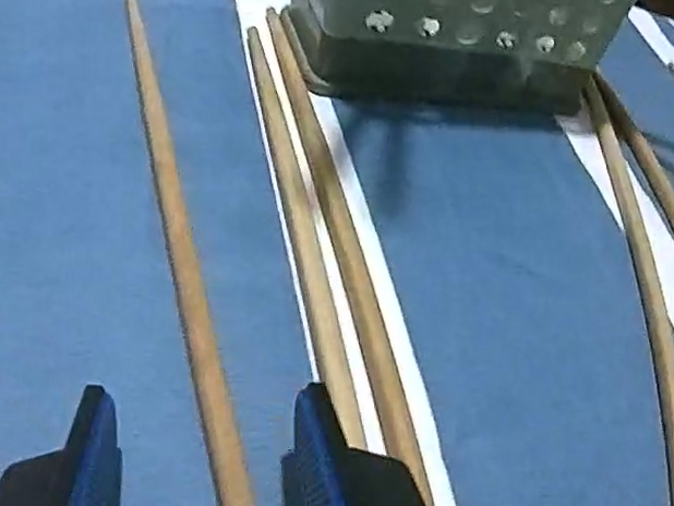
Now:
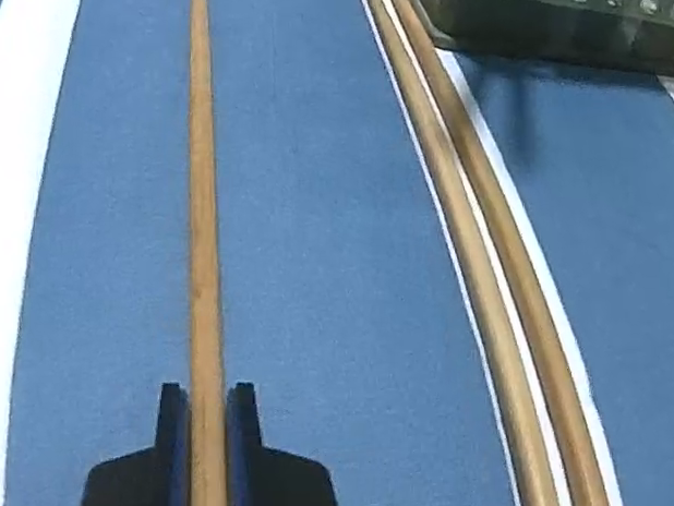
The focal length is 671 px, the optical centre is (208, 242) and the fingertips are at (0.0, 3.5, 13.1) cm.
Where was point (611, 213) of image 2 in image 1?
[481, 259]
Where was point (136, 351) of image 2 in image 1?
out of view
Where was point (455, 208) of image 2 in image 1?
[306, 258]
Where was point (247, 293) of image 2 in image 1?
[95, 341]
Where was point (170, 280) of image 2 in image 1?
[23, 327]
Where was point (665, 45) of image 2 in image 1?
[564, 84]
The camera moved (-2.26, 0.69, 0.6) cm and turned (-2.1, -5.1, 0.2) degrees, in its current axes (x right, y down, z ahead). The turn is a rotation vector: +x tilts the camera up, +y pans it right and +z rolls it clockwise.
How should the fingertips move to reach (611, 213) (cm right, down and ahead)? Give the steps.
Match in image 1: (481, 259)
Lens distortion: too large to triangulate
Depth ≈ 17.8 cm
Right of the camera ≈ 12.3 cm
Down from the camera ≈ -0.9 cm
From the fingertips = (right, down, depth) - fingertips = (12.3, -0.9, 17.8) - (0.0, 3.5, 13.1) = (12.3, -4.4, 4.7) cm
Between the fingers? no
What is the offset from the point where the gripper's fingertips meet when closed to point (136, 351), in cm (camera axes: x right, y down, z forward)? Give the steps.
Match in image 1: out of view, so can't triangulate
Depth ≈ 14.1 cm
Right of the camera = (x - centre x) · depth / focal length = (136 - 208) · 14.1 / 671 = -1.5 cm
Down from the camera = (y - centre y) · depth / focal length = (351 - 242) · 14.1 / 671 = 2.3 cm
From the fingertips = (right, down, depth) - fingertips = (-1.5, 2.3, 14.1) - (0.0, 3.5, 13.1) = (-1.5, -1.2, 1.0) cm
Between the fingers? maybe
